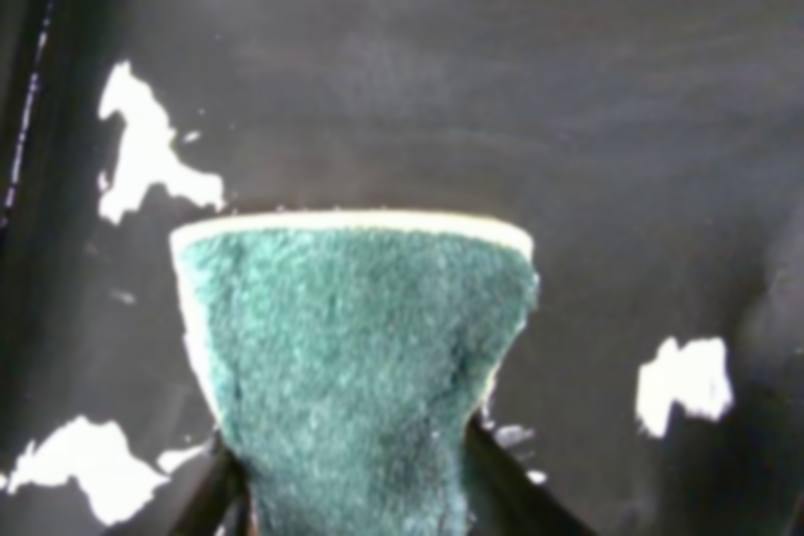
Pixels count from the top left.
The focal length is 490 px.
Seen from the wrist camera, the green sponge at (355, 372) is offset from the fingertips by 0.1 centimeters to the right.
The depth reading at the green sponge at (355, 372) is 7.4 centimeters.
